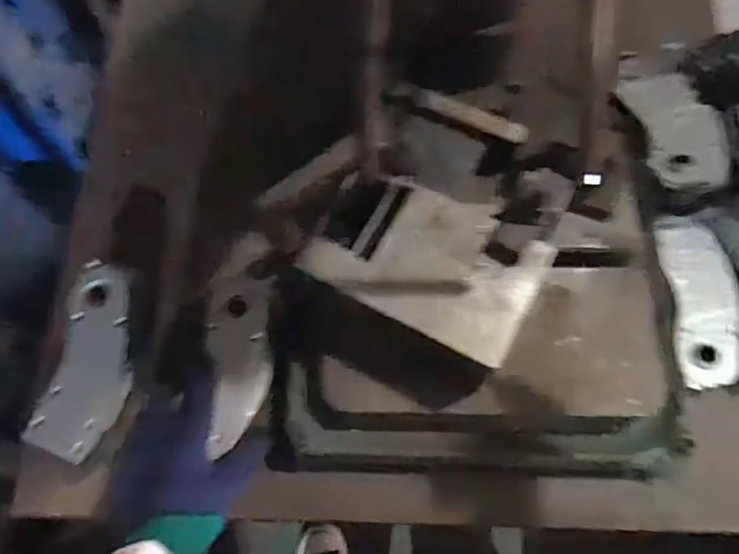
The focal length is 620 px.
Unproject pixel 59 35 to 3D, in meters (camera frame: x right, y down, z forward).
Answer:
(-0.429, -0.333, 0.837)

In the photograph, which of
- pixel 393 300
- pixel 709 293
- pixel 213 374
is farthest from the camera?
pixel 709 293

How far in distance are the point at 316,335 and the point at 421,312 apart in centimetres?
14.3

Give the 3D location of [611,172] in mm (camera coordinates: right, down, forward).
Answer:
(237, -102, 614)

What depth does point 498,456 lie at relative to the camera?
0.61m

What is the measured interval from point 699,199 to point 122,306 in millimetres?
563

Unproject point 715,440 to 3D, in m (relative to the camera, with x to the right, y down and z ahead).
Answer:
(0.319, 0.151, 0.581)

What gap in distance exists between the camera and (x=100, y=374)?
565 millimetres

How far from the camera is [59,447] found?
547 mm

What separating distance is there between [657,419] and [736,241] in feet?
0.68

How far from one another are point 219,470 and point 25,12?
64.7 cm

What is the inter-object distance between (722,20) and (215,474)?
0.79m

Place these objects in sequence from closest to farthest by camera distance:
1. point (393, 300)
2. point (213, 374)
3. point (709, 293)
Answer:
point (393, 300) → point (213, 374) → point (709, 293)

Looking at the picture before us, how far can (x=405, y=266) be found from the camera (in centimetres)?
51.1

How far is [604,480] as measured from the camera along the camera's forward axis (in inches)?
23.07

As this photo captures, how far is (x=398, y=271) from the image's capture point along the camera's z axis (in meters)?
0.51

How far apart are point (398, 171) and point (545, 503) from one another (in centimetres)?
34.7

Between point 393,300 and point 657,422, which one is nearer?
point 393,300

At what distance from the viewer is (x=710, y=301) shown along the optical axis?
627 mm

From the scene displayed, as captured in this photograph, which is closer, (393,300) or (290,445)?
(393,300)

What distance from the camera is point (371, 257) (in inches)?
20.30

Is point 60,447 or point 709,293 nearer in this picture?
point 60,447

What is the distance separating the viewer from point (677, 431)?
0.57m
